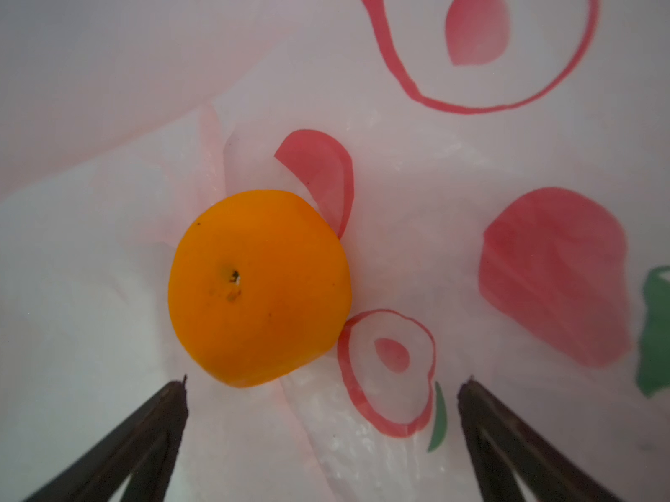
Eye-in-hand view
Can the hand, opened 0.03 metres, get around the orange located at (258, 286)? no
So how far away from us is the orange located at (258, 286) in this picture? approx. 0.106 metres
